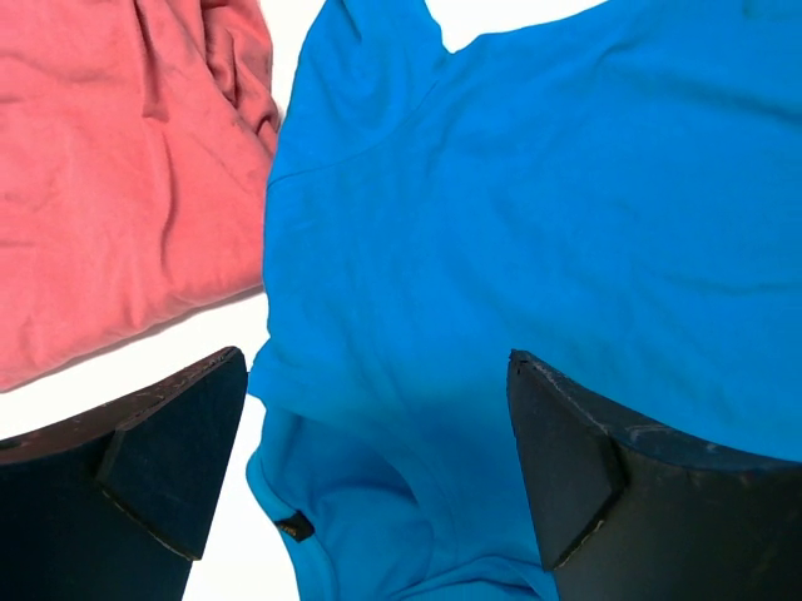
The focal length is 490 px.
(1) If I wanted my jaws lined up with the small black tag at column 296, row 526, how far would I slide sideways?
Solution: Roughly 4.7 cm to the left.
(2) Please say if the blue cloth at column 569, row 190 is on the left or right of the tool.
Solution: Looks like right.
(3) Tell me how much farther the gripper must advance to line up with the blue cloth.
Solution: Roughly 14.2 cm.
